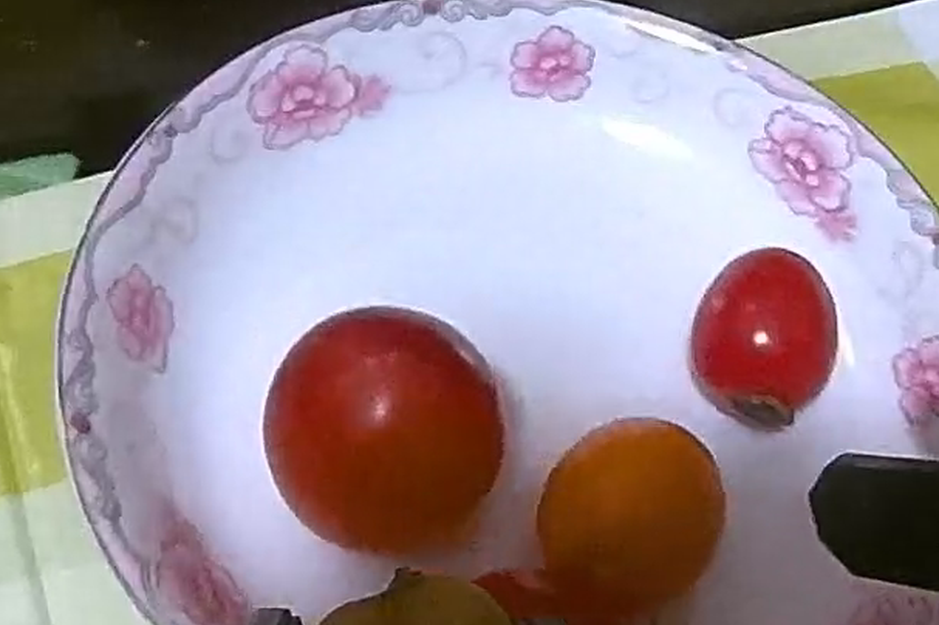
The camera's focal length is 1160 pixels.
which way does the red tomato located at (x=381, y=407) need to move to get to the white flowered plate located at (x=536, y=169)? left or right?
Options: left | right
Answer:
right
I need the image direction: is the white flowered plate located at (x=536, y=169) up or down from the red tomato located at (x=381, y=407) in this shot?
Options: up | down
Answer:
up
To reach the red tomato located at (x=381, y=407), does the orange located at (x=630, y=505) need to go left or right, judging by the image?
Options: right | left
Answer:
left
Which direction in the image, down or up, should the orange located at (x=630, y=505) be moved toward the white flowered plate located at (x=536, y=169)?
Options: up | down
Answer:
up
